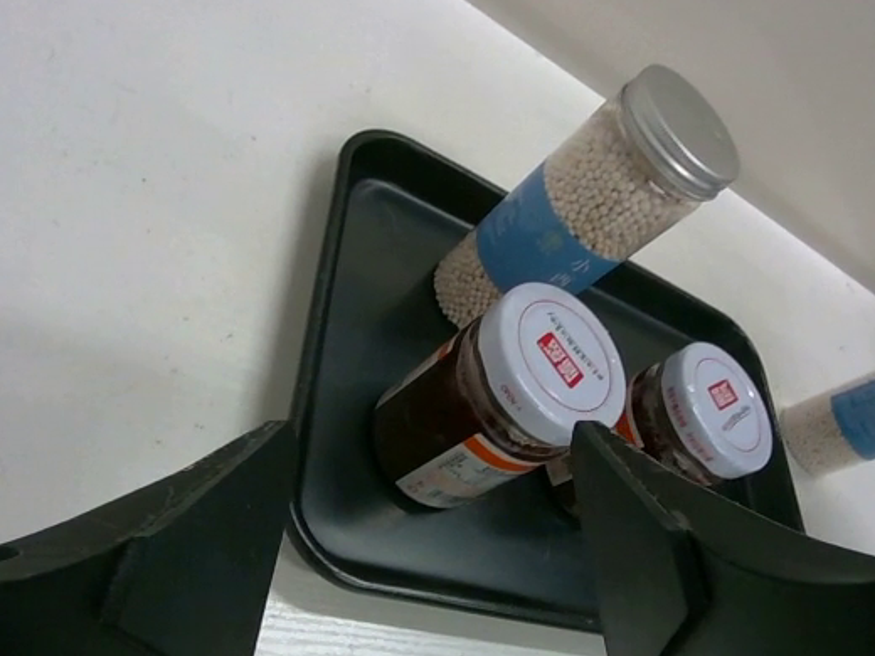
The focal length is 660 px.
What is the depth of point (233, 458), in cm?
11.8
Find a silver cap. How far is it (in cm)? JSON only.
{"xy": [668, 118], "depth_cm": 24.6}
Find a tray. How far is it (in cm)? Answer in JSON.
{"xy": [503, 555], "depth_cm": 30.0}
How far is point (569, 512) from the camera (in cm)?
32.9
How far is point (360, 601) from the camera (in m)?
0.25
